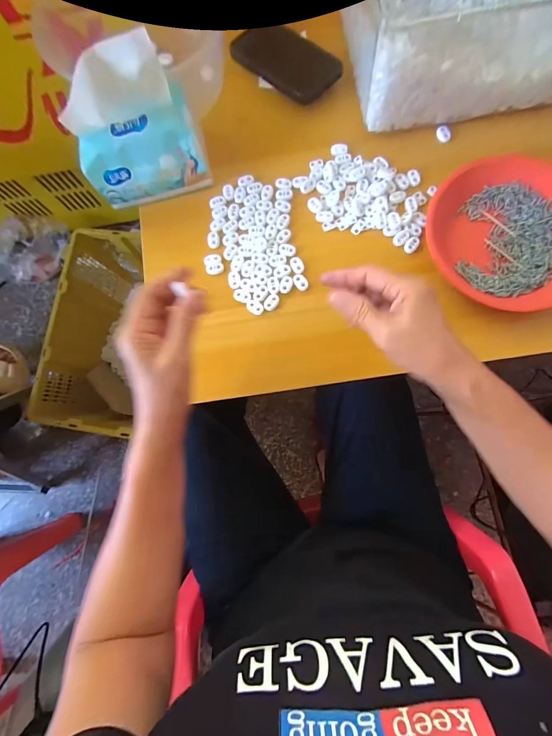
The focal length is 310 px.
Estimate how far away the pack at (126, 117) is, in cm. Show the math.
Edge pixels: (99, 41), (164, 198)
Physical size ≈ 20.3 cm
Apparent size = √((164 - 99)² + (198 - 41)²) = 170 px
Depth = focal length × physical size / apparent size = 310 × 20.3 / 170 = 37.0 cm
